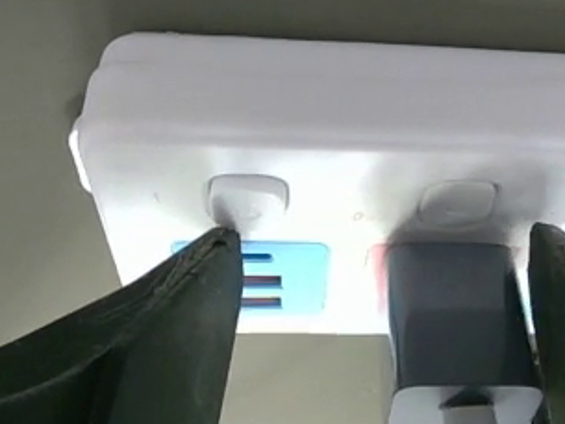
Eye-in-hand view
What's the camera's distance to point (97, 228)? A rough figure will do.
21 cm.
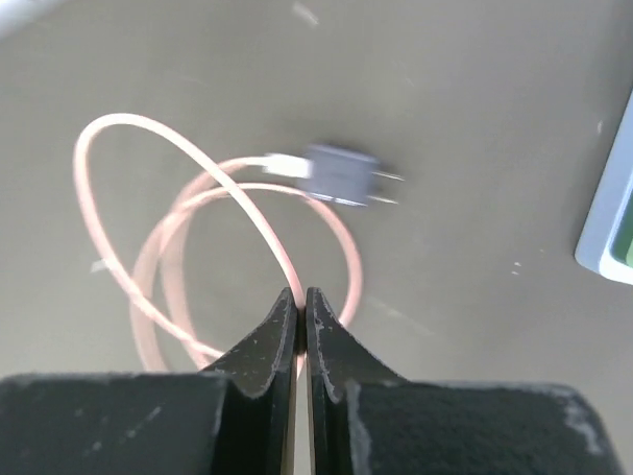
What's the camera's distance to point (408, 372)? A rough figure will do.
25 cm.
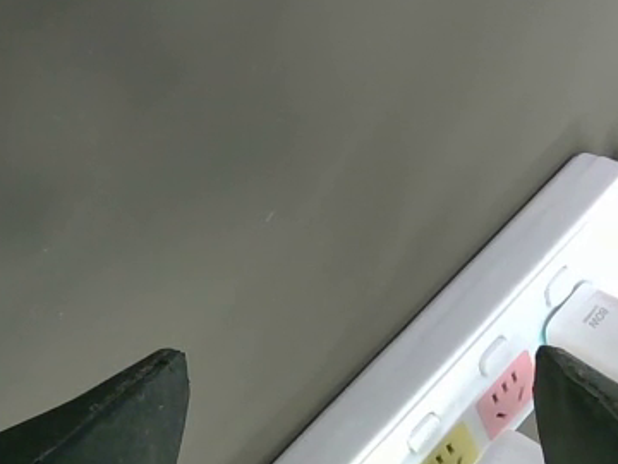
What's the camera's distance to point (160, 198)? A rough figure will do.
18 cm.
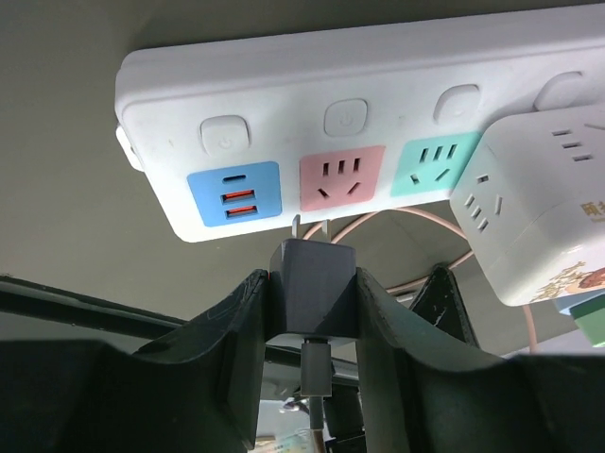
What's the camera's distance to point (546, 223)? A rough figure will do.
12 cm.
